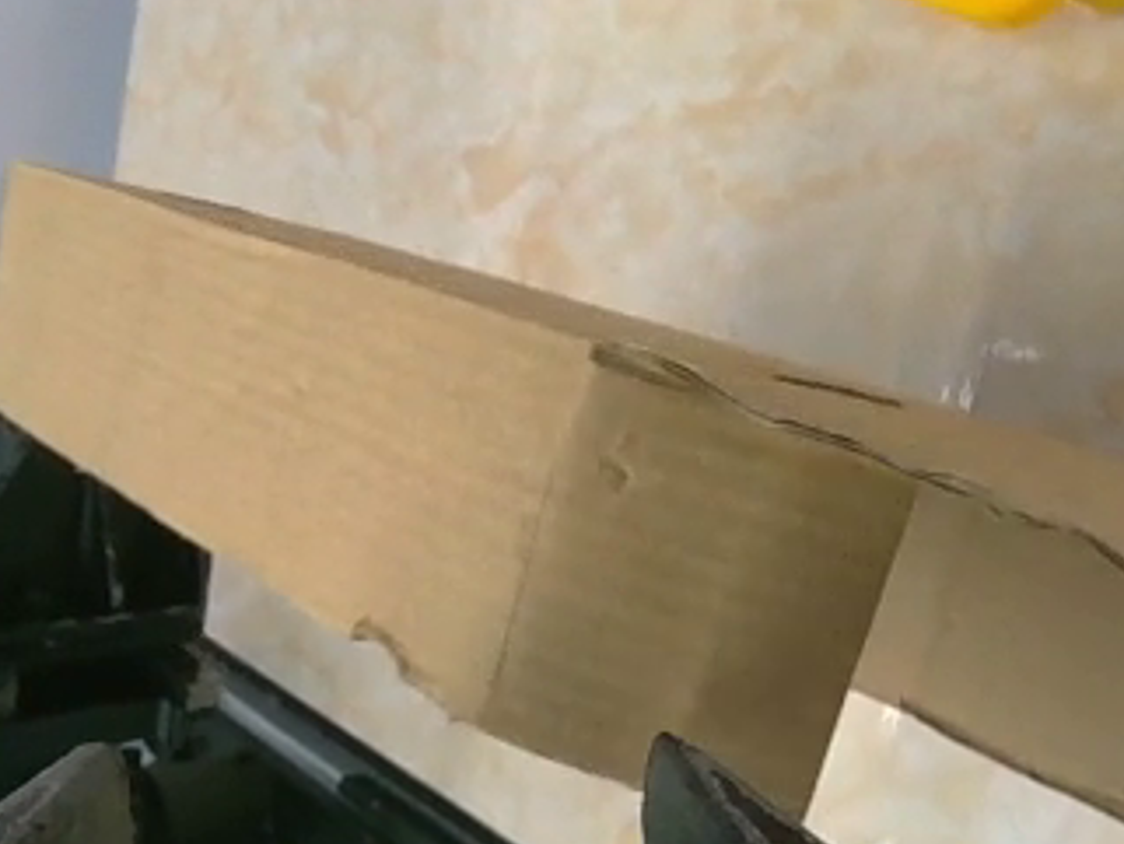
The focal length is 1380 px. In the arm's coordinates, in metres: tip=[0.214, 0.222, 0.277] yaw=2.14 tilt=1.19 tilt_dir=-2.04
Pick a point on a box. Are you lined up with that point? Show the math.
Box: pixel (614, 530)
Going straight down, the gripper lands at: (555, 754)
Gap right in the image: about 0.008 m
Gap up in the image: about 0.027 m
Image right, in the arm's axes = (cos(yaw), sin(yaw)) = (cos(2.14), sin(2.14)) = (-0.539, 0.842)
Image up, in the arm's axes = (-sin(yaw), cos(yaw)) = (-0.842, -0.539)
Move = gap right * image right + gap up * image up = 0.008 * (-0.539, 0.842) + 0.027 * (-0.842, -0.539) = (-0.027, -0.008) m
Goal = tip + move = (0.214, 0.222) + (-0.027, -0.008) = (0.187, 0.214) m
Distance to move = sqrt((-0.027)^2 + (-0.008)^2) = 0.028 m
Lined up (within 0.02 m)? 0.028 >= 0.02, so no
